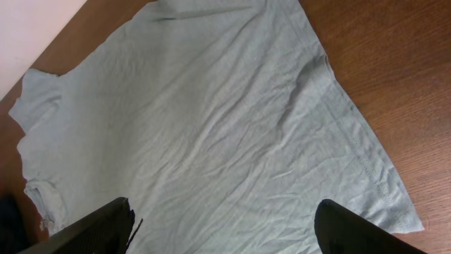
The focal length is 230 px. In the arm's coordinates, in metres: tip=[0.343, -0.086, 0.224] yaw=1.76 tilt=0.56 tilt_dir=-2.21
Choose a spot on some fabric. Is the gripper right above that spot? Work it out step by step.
Fabric: at (202, 123)
Going straight down, the gripper lands at: (291, 147)
Gap right in the picture ≈ -0.136 m
Gap up in the picture ≈ 0.032 m
Picture right, in the arm's axes = (cos(yaw), sin(yaw)) = (cos(1.76), sin(1.76)) = (-0.188, 0.982)
Picture up, in the arm's axes = (-sin(yaw), cos(yaw)) = (-0.982, -0.188)
Move = gap right · picture right + gap up · picture up = -0.136 · (-0.188, 0.982) + 0.032 · (-0.982, -0.188) = (-0.006, -0.140) m
Goal = tip + move = (0.343, -0.086) + (-0.006, -0.140) = (0.337, -0.226) m
Length of the move = √((-0.006)² + (-0.140)²) = 0.140 m
Lined up (within 0.02 m)? 0.140 ≥ 0.02, so no
